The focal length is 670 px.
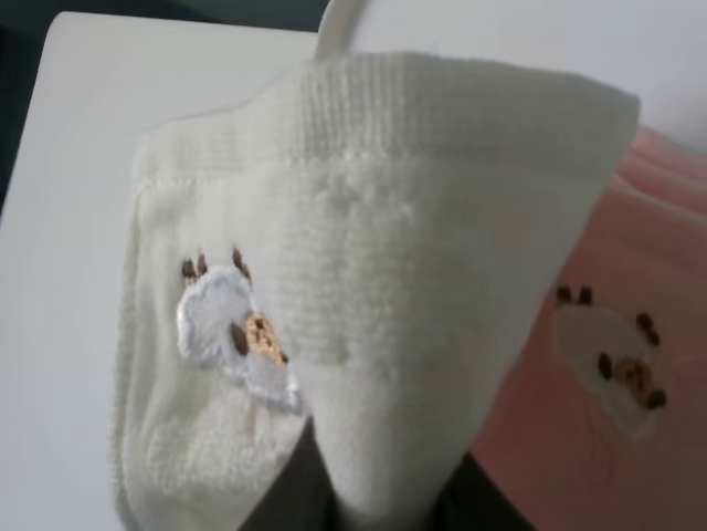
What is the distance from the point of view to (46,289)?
0.51 m

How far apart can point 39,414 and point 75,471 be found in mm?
70

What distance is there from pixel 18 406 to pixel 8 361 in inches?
1.70

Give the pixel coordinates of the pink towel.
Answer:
[619,332]

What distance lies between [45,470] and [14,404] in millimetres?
75

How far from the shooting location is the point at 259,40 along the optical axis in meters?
0.39

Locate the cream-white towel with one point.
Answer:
(388, 221)

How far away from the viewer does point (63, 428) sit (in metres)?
0.47

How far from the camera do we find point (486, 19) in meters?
0.29

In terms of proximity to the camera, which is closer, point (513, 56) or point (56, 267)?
point (513, 56)

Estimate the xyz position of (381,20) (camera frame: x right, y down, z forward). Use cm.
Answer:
(1.2, -12.1, 33.2)

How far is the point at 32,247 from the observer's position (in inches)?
21.16

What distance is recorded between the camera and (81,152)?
1.624ft

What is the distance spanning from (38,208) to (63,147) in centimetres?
5.7

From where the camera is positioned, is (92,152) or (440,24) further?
(92,152)

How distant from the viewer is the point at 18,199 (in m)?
0.57

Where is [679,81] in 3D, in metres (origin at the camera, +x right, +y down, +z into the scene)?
(0.113, -0.065, 0.237)

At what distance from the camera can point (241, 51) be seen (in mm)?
392
